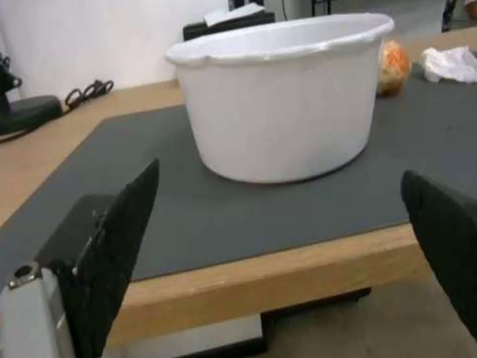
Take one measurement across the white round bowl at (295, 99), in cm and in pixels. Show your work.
Physical size ≈ 17.5 cm
Endpoints: (189, 118), (376, 86)
Apparent size = √((376 − 189)² + (118 − 86)²) = 190 px
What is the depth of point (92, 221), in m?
0.090
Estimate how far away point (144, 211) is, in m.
0.116
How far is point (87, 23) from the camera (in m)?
0.732
